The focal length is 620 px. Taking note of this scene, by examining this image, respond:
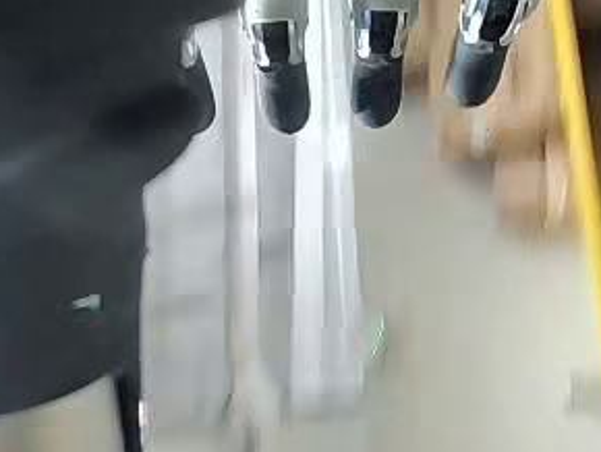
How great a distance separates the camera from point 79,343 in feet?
0.24

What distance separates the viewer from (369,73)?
181mm

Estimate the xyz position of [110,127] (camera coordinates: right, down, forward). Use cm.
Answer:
(-1.7, -0.9, 5.6)

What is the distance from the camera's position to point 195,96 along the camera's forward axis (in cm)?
6.3

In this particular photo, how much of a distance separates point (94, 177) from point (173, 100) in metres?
0.01

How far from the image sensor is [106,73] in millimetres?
55

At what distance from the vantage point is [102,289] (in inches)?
2.80

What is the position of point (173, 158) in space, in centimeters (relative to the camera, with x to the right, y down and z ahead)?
(-1.3, -0.7, 6.3)

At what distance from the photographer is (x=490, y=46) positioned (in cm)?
16.9

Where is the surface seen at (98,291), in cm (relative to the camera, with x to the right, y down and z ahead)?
(-2.3, 0.7, 7.1)

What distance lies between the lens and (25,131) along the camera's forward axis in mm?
55

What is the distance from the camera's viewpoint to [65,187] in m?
0.06

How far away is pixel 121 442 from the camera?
92 mm
